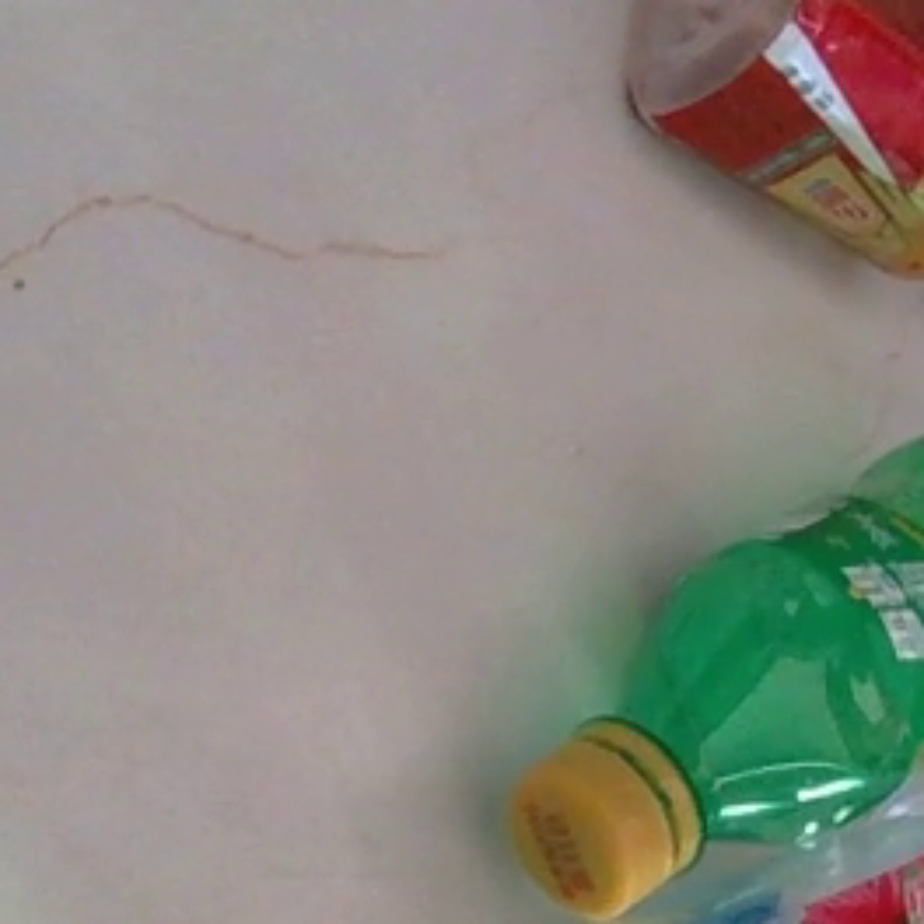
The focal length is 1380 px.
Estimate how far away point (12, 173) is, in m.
0.22
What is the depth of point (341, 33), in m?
0.27
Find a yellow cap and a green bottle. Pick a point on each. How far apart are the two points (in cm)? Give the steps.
Yellow cap: pixel (603, 810), depth ≈ 22.9 cm
Green bottle: pixel (838, 649), depth ≈ 25.2 cm
Offset across the image ≈ 5.1 cm
Depth offset = 25.2 - 22.9 = 2.3 cm
Straight-line distance = √(offset across the image² + depth offset²) = √(5.1² + 2.3²) = 5.6 cm
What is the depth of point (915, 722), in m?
0.26
